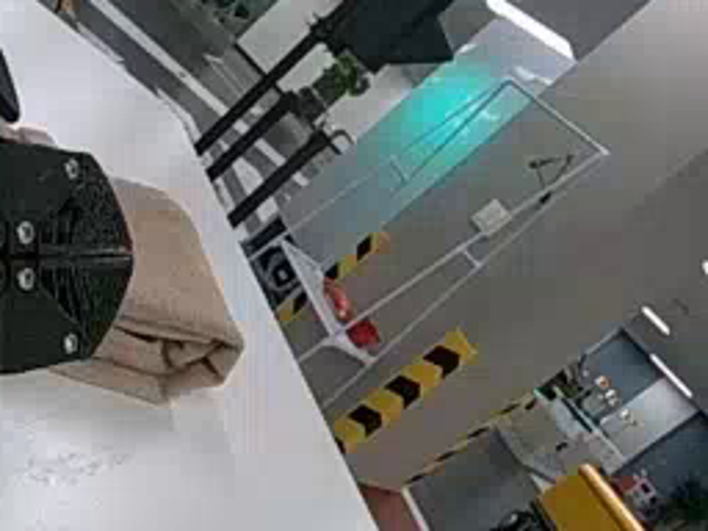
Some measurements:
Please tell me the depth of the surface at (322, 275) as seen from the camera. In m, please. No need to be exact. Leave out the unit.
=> 2.5
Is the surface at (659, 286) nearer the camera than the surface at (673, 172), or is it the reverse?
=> surface at (673, 172)
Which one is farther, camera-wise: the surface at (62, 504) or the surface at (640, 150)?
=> surface at (640, 150)
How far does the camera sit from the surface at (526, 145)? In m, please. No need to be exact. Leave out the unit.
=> 2.5
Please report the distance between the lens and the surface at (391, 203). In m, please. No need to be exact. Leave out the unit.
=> 2.7
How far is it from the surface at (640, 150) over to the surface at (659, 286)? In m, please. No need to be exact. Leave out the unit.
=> 0.7
